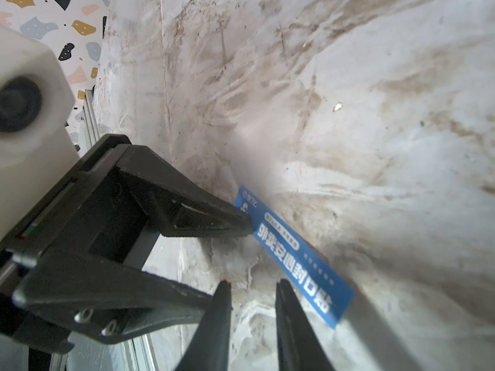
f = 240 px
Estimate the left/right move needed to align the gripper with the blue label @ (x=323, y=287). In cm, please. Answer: Right: 2.9 centimeters.
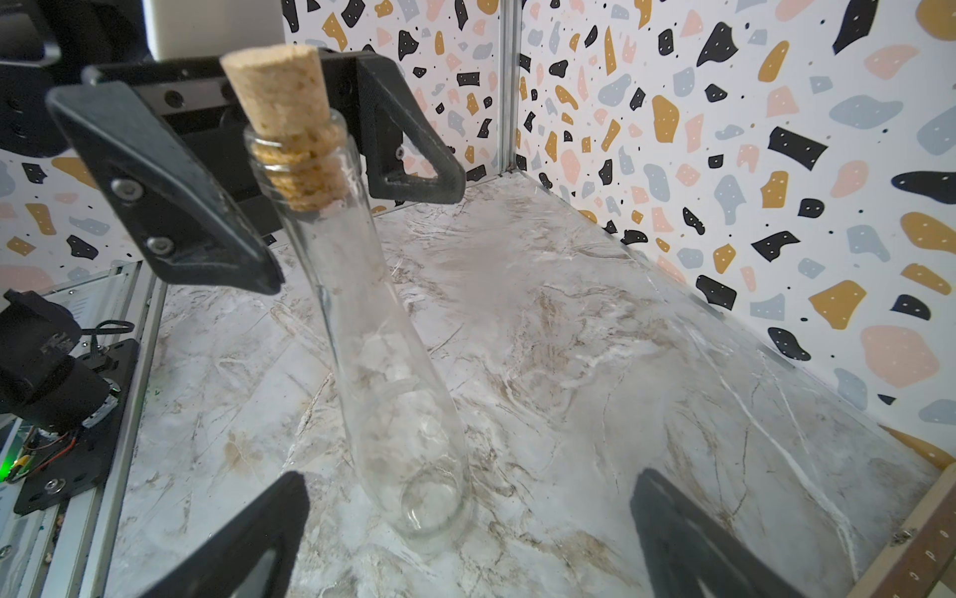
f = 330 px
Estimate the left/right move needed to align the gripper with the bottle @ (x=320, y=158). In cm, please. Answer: Left: 4.2 centimeters.
